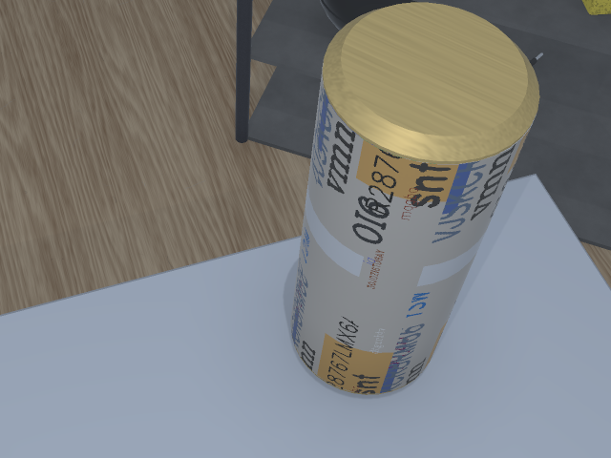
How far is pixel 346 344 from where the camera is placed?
270 mm

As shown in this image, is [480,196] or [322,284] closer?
[480,196]

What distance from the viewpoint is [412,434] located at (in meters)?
0.293

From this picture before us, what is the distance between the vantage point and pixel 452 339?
315mm

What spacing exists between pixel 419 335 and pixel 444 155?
88 millimetres

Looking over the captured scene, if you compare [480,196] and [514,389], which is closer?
[480,196]

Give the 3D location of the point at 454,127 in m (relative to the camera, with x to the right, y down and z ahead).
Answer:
(0.034, -0.023, 0.194)

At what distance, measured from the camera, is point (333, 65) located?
20.4 cm

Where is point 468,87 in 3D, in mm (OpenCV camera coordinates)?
(38, -33, 201)

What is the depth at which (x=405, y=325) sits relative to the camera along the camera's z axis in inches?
10.09

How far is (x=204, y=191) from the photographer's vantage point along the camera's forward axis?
1199 millimetres

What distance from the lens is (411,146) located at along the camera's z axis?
193 mm

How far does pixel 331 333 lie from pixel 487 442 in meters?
0.071

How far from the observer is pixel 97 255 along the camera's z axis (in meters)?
1.126

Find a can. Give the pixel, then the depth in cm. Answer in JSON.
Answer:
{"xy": [403, 186], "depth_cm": 20.2}

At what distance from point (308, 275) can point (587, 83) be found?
3.201ft

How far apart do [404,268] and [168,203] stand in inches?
38.50

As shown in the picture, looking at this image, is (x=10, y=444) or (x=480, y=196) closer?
(x=480, y=196)
